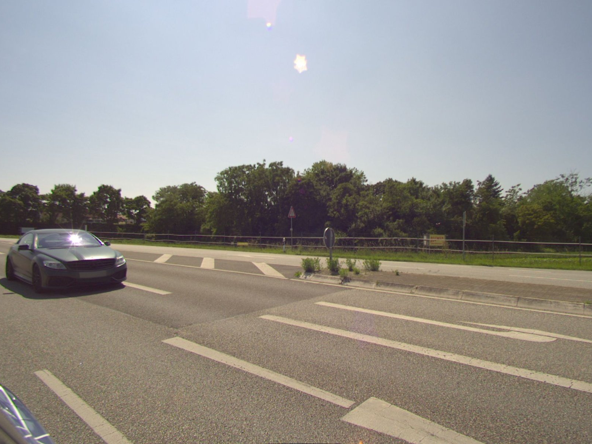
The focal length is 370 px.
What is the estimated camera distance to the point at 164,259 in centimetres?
1751

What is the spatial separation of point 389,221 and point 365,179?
48.3 ft

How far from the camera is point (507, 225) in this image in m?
68.2

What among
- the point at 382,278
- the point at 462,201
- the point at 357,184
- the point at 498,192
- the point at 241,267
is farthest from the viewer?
the point at 498,192

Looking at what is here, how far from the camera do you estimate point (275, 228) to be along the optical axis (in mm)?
60207

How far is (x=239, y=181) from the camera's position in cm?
6340

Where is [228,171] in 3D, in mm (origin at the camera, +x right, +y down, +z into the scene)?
(-12341, -9002, 68237)

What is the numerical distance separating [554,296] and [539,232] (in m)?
68.9

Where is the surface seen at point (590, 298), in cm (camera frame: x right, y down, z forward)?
(537, 135, 662)

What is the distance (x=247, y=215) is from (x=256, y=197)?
360cm

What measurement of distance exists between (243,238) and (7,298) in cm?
6272

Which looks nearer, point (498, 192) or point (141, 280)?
point (141, 280)

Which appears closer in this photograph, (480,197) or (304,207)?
(304,207)

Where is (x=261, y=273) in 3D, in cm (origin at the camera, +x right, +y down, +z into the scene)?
(-108, 156, 1150)

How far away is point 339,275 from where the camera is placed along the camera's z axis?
10060 millimetres

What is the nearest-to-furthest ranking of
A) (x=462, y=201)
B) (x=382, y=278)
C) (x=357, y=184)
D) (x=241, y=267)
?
(x=382, y=278)
(x=241, y=267)
(x=462, y=201)
(x=357, y=184)

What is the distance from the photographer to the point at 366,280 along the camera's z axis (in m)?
9.03

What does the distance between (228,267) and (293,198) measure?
48208 millimetres

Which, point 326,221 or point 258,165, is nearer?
point 326,221

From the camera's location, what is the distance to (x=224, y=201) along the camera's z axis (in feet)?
208

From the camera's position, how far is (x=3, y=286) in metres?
9.54

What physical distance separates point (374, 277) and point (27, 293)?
26.8ft

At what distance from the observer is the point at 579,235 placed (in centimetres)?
7800
